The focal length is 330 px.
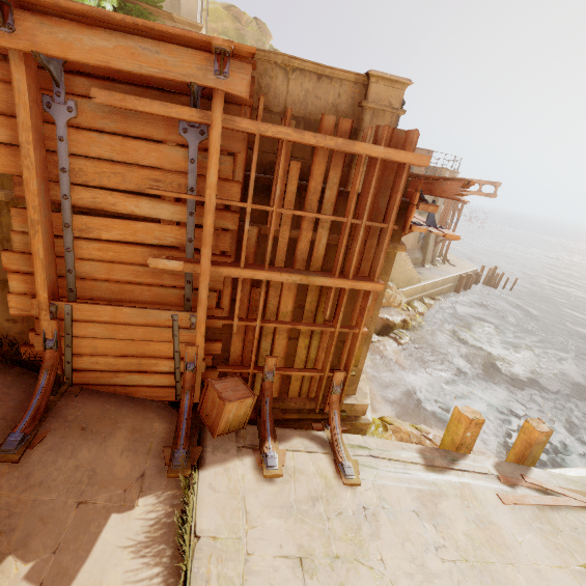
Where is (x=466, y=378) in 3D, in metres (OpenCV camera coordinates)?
(7.59, 3.75, 14.68)

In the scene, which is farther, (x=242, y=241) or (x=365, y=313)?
(x=365, y=313)

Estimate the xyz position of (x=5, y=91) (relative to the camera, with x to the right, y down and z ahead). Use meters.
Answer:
(-3.19, -2.23, 3.66)

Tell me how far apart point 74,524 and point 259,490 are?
2.10 metres

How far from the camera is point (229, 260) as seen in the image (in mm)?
4843

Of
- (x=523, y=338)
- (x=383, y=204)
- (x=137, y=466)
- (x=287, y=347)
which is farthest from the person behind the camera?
(x=523, y=338)

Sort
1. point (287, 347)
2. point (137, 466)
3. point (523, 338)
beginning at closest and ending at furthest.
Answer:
point (137, 466)
point (287, 347)
point (523, 338)

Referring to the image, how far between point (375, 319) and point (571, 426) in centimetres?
1261

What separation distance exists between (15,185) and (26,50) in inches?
59.3

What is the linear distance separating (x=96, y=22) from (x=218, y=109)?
1.37m

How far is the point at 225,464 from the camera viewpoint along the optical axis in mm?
4475

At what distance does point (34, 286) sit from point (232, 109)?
11.7 feet

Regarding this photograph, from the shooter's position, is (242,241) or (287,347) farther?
(287,347)

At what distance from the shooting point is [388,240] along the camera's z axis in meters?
5.25

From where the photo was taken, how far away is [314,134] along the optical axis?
423 cm

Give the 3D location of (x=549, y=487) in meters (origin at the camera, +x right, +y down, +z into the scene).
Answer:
(5.10, 3.90, 6.65)

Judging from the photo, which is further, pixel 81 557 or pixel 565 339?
pixel 565 339

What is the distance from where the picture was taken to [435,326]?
20240 millimetres

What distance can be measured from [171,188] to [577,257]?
314 ft

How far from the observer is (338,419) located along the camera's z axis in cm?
572

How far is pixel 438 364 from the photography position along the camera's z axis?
1515 cm

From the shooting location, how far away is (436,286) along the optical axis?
892 inches

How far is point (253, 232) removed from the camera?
15.8ft
